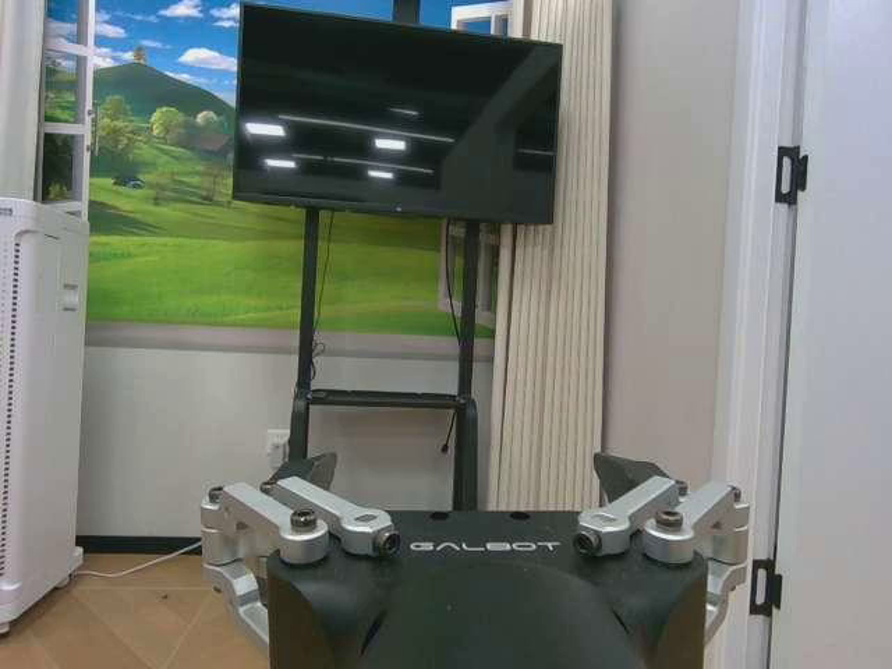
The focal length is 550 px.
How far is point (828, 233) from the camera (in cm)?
115.8
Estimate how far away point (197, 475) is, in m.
1.847
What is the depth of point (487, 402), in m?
1.938
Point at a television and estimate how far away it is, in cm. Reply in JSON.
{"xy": [397, 117], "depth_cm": 161.4}
